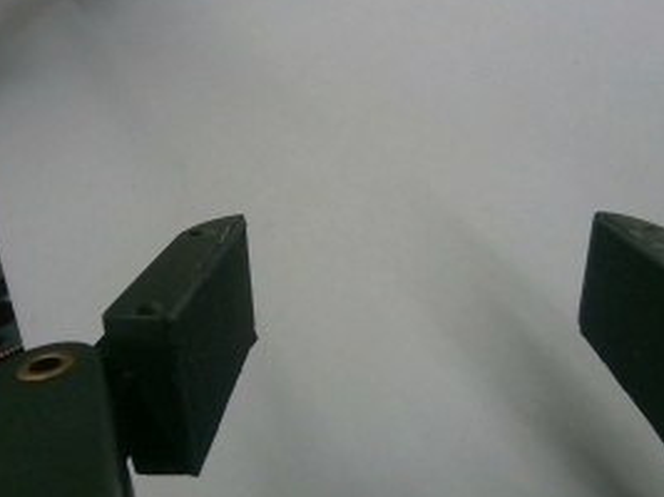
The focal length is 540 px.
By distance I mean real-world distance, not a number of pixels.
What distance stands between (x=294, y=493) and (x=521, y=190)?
4.28 inches

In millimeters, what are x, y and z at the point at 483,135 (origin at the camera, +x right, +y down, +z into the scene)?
(51, -38, 178)

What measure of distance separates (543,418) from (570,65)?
11.9 centimetres

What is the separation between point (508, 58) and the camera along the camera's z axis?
0.191m

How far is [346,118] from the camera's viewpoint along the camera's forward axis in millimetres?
210

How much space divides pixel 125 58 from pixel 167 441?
27.7cm

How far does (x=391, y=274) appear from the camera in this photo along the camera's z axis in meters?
0.165

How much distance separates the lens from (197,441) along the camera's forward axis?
0.080 meters

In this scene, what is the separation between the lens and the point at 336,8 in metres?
0.249

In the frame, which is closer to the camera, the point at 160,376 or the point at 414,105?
the point at 160,376

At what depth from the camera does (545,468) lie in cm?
12.0

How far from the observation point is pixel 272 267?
18.7 cm

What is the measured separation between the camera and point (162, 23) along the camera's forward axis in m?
0.309

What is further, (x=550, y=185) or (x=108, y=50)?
(x=108, y=50)

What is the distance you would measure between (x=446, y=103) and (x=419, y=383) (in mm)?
103

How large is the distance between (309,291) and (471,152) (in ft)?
0.230

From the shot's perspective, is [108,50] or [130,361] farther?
[108,50]

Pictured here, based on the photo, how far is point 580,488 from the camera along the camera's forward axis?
115 millimetres

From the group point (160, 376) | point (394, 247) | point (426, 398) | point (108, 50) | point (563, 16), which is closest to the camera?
point (160, 376)

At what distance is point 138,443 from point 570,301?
0.358 ft

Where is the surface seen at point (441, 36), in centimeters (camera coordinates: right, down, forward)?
(4.4, -8.4, 21.2)

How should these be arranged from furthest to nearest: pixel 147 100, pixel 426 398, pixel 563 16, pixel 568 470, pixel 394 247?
1. pixel 147 100
2. pixel 563 16
3. pixel 394 247
4. pixel 426 398
5. pixel 568 470

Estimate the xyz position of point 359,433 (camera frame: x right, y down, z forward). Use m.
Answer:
(0.008, 0.050, 0.144)
